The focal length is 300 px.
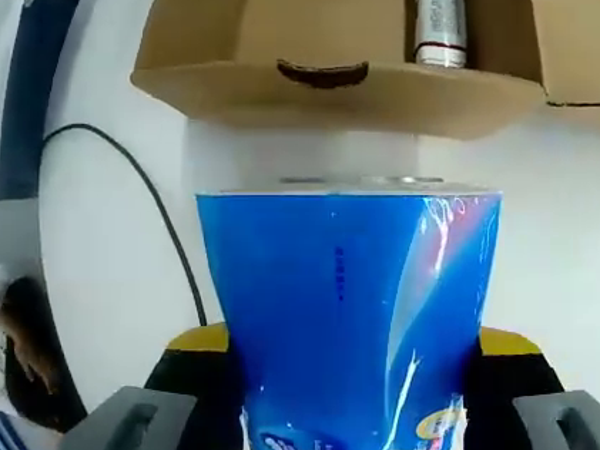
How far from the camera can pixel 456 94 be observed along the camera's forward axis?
8.4 centimetres

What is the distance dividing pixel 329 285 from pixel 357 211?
0.020m

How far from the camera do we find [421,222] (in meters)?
0.070

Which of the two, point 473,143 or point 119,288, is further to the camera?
point 119,288

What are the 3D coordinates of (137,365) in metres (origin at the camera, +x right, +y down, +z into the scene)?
(-0.149, 0.129, 0.222)

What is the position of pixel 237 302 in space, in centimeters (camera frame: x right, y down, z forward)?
(-1.9, 2.3, 8.5)

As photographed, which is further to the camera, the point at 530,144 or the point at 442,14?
the point at 530,144

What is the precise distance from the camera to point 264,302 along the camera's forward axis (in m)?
0.082

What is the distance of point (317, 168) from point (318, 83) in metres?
0.082

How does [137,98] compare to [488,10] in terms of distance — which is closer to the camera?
[488,10]

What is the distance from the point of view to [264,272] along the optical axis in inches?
3.23

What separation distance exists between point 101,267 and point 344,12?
0.892 feet

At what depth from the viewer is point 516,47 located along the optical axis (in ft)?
0.261

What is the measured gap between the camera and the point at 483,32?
10.5 centimetres

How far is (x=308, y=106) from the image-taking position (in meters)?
0.122

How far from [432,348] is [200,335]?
0.075 metres

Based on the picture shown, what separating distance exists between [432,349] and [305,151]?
0.133m

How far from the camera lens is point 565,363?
0.508 feet

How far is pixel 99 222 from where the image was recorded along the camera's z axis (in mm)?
212

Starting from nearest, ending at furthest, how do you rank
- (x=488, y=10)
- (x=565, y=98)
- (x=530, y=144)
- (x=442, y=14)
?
(x=565, y=98) < (x=488, y=10) < (x=442, y=14) < (x=530, y=144)

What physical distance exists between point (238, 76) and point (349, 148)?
0.093m

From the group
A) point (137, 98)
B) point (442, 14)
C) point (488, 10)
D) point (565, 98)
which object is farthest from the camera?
point (137, 98)

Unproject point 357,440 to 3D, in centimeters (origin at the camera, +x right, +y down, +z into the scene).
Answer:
(1.5, 6.9, 7.6)
